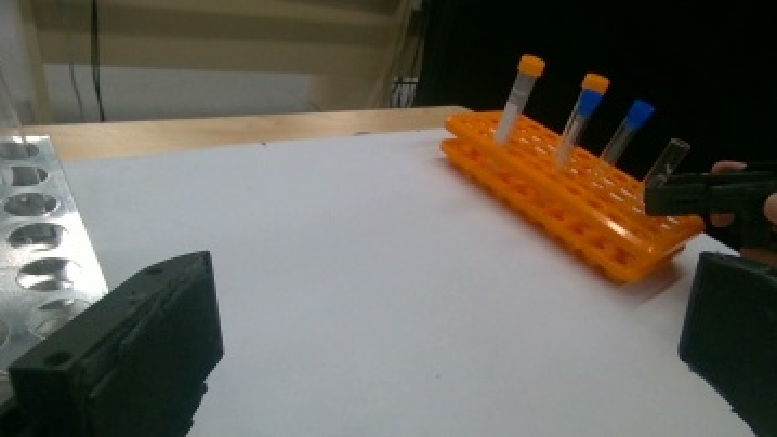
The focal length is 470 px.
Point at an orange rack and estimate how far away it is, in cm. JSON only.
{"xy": [581, 200], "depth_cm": 40.2}
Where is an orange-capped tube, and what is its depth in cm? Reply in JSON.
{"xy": [533, 63], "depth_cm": 40.4}
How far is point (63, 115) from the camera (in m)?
1.374
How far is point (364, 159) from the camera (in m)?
0.468
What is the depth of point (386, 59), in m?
1.865
